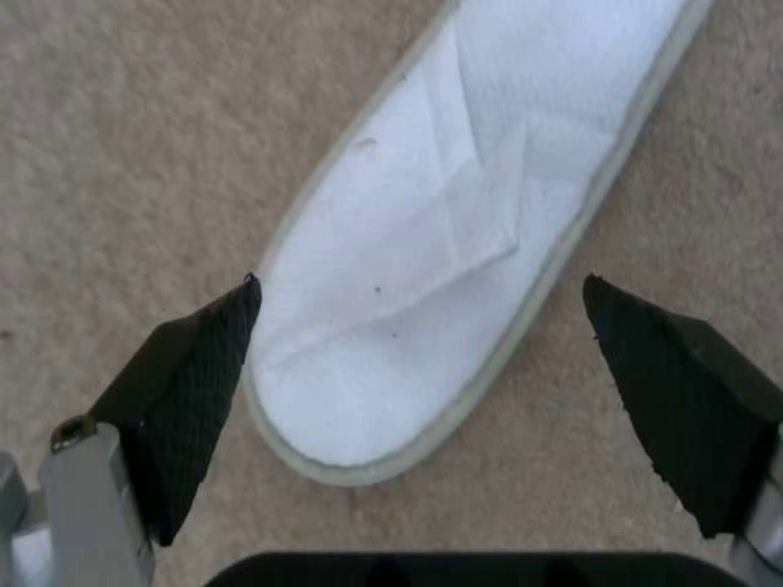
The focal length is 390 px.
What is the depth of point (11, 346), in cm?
23.7
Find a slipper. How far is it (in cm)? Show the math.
Position in the image: (457, 245)
Edges: (338, 140), (562, 268)
Apparent size = sqrt((562 - 338)^2 + (268 - 140)^2) = 258 px
True size ≈ 10.5 cm
Distance = focal length * true size / apparent size = 390 * 10.5 / 258 = 15.9 cm
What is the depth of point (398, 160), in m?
0.16
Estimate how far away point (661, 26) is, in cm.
15.7
